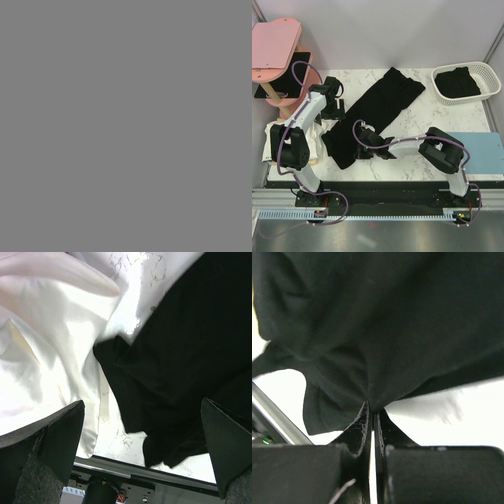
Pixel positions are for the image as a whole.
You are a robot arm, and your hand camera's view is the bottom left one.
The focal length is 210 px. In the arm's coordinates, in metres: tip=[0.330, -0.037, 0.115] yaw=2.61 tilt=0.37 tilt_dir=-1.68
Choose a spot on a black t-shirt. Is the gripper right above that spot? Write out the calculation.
Black t-shirt: at (220, 346)
Where the gripper would land: (156, 350)
Gap right in the picture ≈ 0.068 m
Gap up in the picture ≈ 0.008 m
Picture right, in the arm's axes = (cos(yaw), sin(yaw)) = (cos(2.61), sin(2.61)) = (-0.862, 0.507)
Picture up, in the arm's axes = (-sin(yaw), cos(yaw)) = (-0.507, -0.862)
Move = gap right · picture right + gap up · picture up = 0.068 · (-0.862, 0.507) + 0.008 · (-0.507, -0.862) = (-0.063, 0.028) m
New position = tip + move = (0.330, -0.037) + (-0.063, 0.028) = (0.267, -0.009) m
Distance to move = √((-0.063)² + 0.028²) = 0.069 m
Lined up (within 0.02 m)? 0.069 ≥ 0.02, so no
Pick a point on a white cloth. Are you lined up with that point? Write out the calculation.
White cloth: at (31, 357)
Where the gripper would land: (156, 350)
Gap right in the picture ≈ -0.093 m
Gap up in the picture ≈ 0.023 m, ignoring height (the point only appears below the landing spot because of the viewpoint)
Picture right, in the arm's axes = (cos(yaw), sin(yaw)) = (cos(2.61), sin(2.61)) = (-0.862, 0.507)
Picture up, in the arm's axes = (-sin(yaw), cos(yaw)) = (-0.507, -0.862)
Move = gap right · picture right + gap up · picture up = -0.093 · (-0.862, 0.507) + 0.023 · (-0.507, -0.862) = (0.069, -0.067) m
New position = tip + move = (0.330, -0.037) + (0.069, -0.067) = (0.399, -0.104) m
Distance to move = √(0.069² + (-0.067)²) = 0.096 m
Lined up (within 0.02 m)? 0.096 ≥ 0.02, so no
